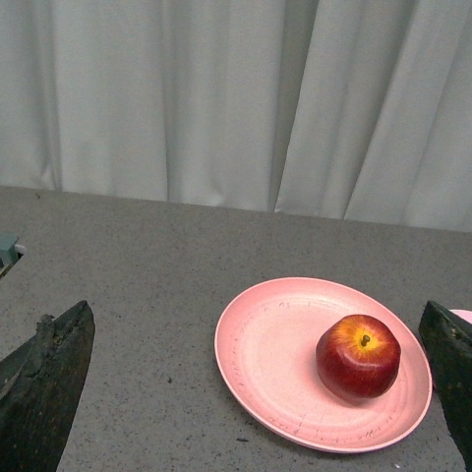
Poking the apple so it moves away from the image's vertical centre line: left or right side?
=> left
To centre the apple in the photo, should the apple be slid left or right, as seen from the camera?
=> left
